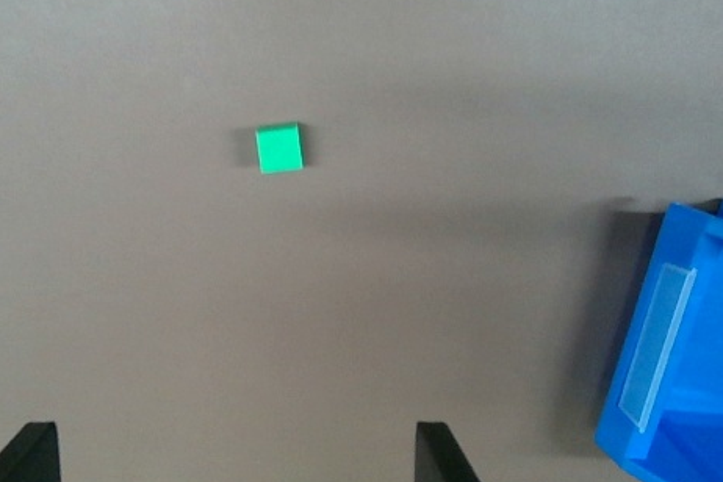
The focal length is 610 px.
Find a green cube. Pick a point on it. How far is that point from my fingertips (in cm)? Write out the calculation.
Where the fingertips would meet: pixel (238, 462), depth ≈ 16.4 cm
Green cube: pixel (280, 155), depth ≈ 49.3 cm
Forward = object depth − fingertip depth = 49.3 − 16.4 = 32.9 cm
Right of the fingertips ≈ 1.4 cm
Down from the fingertips ≈ -12.5 cm
Distance = √(forward² + right² + down²) = √(32.9² + 1.4² + (-12.5)²) = 35.2 cm
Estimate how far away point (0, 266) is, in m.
0.540
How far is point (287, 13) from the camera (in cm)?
46.4
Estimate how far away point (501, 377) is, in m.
0.556
